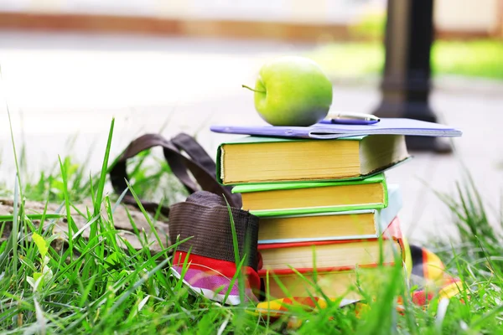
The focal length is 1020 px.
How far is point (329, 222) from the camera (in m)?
0.962
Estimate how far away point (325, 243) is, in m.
0.957
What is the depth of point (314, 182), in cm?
96.8
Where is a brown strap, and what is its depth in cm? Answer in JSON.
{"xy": [177, 168], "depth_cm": 118.6}
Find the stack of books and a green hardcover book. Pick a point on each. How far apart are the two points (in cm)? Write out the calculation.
Stack of books: at (318, 208), depth ~ 95.8 cm
Green hardcover book: at (307, 158), depth ~ 97.4 cm
Offset across the image ~ 4.8 cm
Depth offset = 97.4 - 95.8 = 1.6 cm
Total distance = sqrt(offset across the image**2 + depth offset**2) = sqrt(4.8**2 + 1.6**2) = 5.1 cm
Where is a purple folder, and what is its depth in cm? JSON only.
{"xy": [345, 131], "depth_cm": 95.6}
